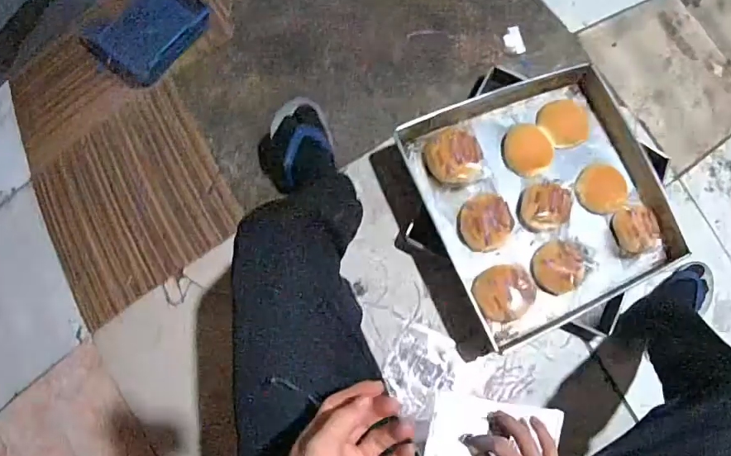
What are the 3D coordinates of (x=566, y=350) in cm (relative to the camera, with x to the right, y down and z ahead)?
(36.0, 22.0, 84.5)

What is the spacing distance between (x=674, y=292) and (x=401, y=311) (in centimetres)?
52.3

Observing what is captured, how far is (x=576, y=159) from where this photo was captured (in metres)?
0.870

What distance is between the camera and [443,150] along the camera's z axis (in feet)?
2.772

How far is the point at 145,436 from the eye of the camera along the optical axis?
2.637 feet

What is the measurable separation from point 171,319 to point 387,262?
41.6cm

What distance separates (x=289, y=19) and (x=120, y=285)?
0.654 meters

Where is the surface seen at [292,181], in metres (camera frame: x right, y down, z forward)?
(-0.121, -0.077, 0.838)

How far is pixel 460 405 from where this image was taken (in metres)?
0.516

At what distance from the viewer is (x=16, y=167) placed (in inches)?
37.90

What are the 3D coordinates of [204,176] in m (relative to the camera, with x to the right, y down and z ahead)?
(-0.315, -0.103, 0.955)

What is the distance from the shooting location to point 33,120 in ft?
3.296

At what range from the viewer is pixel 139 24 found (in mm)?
1031

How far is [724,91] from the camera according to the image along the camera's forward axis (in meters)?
0.986

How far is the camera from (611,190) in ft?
2.759
